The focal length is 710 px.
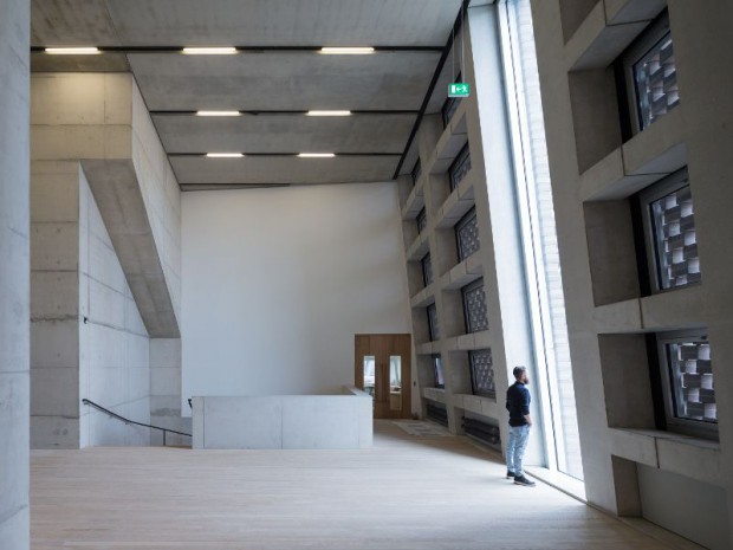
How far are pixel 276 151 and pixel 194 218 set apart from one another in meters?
4.19

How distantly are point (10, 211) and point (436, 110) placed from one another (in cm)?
1184

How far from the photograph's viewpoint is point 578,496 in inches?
320

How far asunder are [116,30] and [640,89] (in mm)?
8589

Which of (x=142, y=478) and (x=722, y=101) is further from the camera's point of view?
(x=142, y=478)

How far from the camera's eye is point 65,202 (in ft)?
44.6

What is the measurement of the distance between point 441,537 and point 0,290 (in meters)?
4.26

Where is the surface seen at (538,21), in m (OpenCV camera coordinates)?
(2.02, -2.97, 8.31)

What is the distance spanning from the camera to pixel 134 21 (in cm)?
1142

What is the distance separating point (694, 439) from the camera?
6.21 m

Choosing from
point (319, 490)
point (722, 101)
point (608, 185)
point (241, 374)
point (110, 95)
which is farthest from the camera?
point (241, 374)

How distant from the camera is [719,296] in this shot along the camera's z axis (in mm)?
5066

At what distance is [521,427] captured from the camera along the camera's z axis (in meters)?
8.97

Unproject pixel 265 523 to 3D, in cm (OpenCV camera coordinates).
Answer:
(-101, 247, 705)

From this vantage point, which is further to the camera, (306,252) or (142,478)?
(306,252)

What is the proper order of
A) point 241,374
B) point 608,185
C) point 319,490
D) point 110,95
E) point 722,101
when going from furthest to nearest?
point 241,374 > point 110,95 > point 319,490 > point 608,185 > point 722,101

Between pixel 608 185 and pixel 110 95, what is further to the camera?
pixel 110 95

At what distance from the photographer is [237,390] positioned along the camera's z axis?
19906 mm

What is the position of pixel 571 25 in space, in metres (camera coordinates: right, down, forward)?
(2.21, -2.69, 7.62)

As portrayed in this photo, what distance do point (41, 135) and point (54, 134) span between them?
0.81 feet

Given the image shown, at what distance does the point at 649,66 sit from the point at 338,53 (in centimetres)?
687

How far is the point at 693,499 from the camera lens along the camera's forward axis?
6113 millimetres

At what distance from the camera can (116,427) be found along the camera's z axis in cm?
1550
